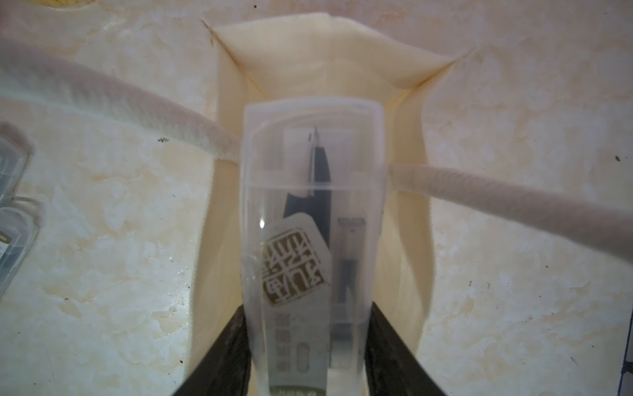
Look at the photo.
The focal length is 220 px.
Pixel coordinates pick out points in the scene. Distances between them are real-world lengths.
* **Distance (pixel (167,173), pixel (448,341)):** 382 mm.
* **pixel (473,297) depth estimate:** 268 mm.
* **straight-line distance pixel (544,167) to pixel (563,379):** 246 mm.
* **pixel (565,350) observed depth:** 273 mm.
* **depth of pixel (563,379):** 275 mm.
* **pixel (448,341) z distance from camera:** 269 mm.
